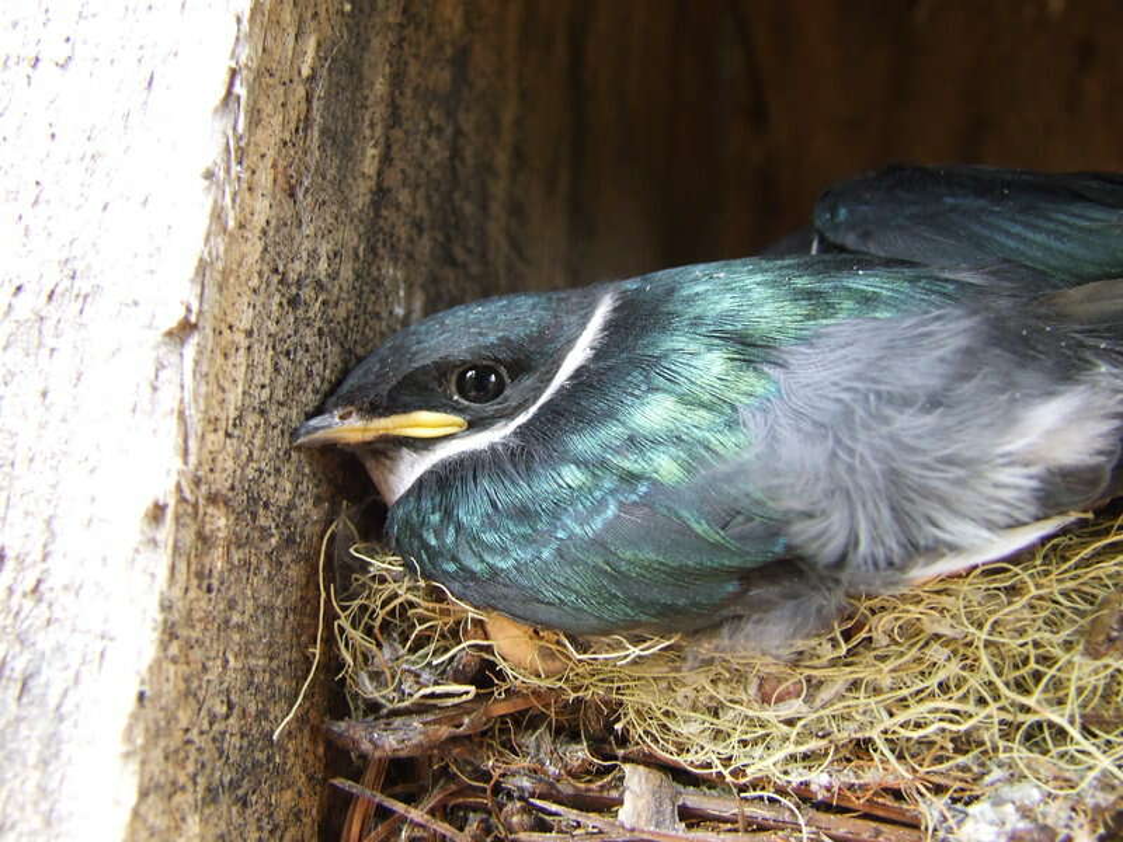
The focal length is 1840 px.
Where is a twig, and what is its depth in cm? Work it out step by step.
Location: (423, 727)
Endpoints: (339, 744), (549, 696)
Span in pixels = sqrt((549 - 339)^2 + (744 - 696)^2) = 215 px
Actual span: about 1.9 cm
Distance = focal length * actual span / span in pixels = 1840 * 1.9 / 215 = 16.3 cm
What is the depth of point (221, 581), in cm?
14.9
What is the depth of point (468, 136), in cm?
20.1
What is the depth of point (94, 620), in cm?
14.1
